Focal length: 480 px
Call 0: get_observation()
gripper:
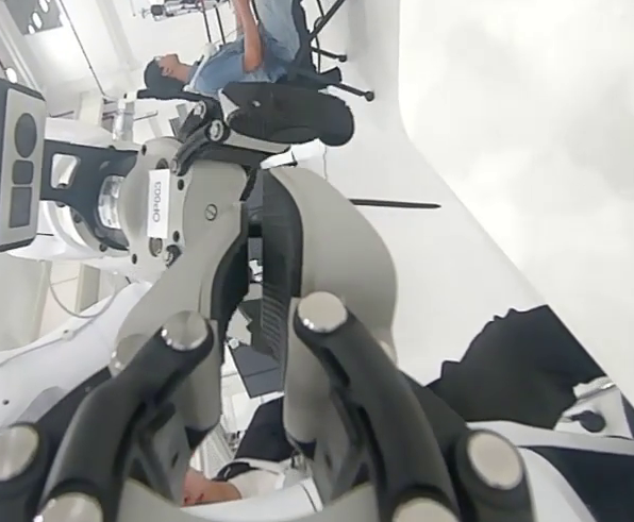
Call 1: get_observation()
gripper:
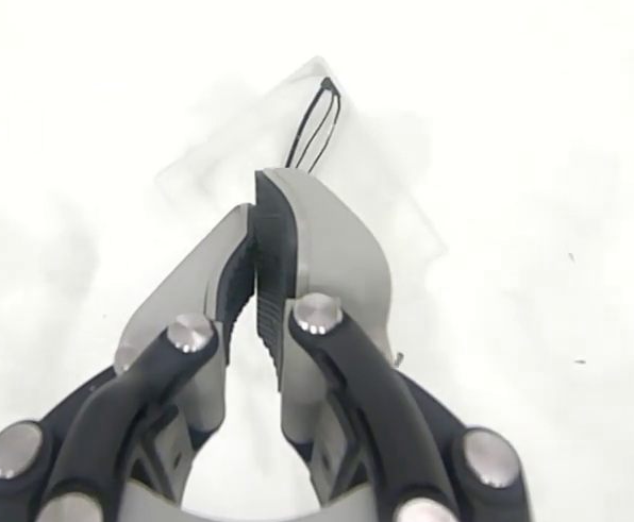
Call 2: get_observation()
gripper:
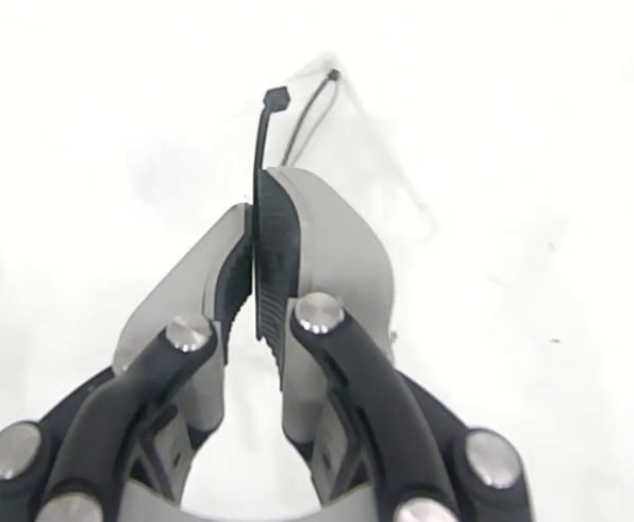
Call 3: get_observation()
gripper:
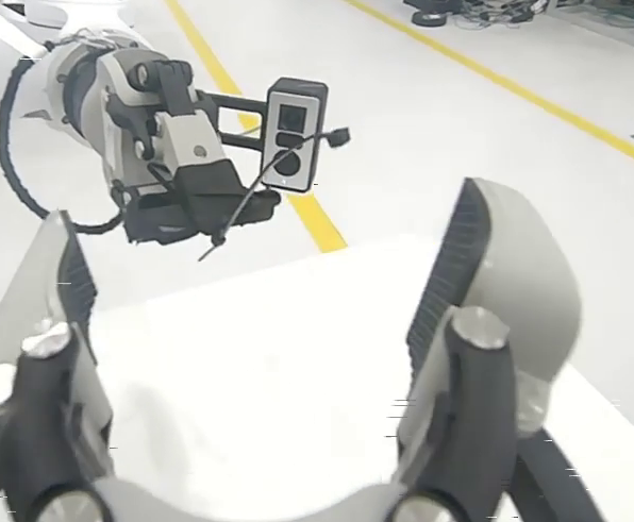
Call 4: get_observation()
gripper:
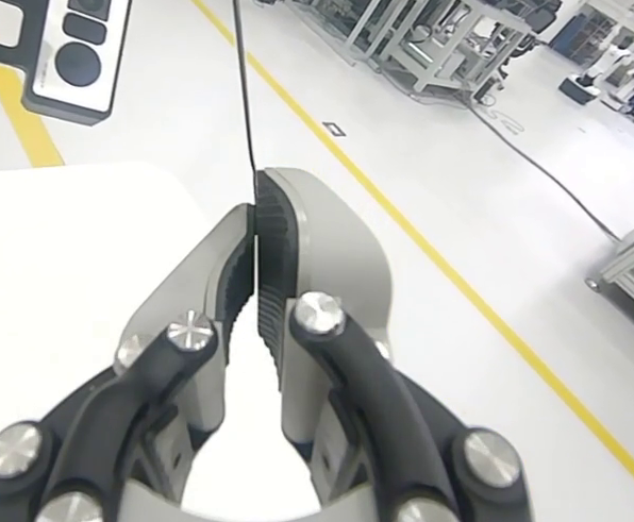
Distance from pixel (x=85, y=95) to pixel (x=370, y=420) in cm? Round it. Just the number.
18
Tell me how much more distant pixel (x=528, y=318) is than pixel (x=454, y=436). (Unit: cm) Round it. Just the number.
237
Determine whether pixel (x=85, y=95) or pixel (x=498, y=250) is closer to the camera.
pixel (x=85, y=95)
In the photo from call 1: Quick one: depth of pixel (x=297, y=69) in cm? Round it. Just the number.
22
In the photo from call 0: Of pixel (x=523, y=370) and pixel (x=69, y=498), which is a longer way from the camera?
pixel (x=523, y=370)
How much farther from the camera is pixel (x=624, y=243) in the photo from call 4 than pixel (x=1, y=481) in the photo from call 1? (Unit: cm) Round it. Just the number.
306
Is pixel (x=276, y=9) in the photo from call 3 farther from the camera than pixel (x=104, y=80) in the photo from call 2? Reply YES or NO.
YES
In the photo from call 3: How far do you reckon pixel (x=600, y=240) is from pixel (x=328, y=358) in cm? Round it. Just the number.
160
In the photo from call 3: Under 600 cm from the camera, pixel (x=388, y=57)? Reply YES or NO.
YES
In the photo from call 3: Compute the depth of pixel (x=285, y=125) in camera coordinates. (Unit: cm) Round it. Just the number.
28
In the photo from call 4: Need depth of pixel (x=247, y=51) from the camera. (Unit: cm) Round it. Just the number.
276
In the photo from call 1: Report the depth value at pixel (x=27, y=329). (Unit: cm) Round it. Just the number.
29
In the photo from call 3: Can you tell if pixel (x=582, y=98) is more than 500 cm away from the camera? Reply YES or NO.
NO
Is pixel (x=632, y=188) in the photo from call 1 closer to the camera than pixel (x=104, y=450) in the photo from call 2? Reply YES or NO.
NO
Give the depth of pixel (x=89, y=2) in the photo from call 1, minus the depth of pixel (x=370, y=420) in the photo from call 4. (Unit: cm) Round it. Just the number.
16
